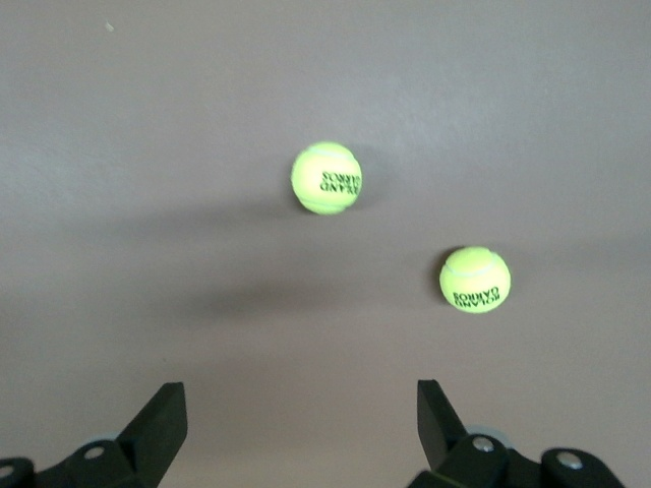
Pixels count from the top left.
In the plane perpendicular to the gripper's axis, the tool must move to align with the fuzzy yellow-green tennis ball at [327, 172] by 12 mm to the right and 103 mm up.
The remaining forward travel before the fingers are even with the fuzzy yellow-green tennis ball at [327, 172] is 201 mm.
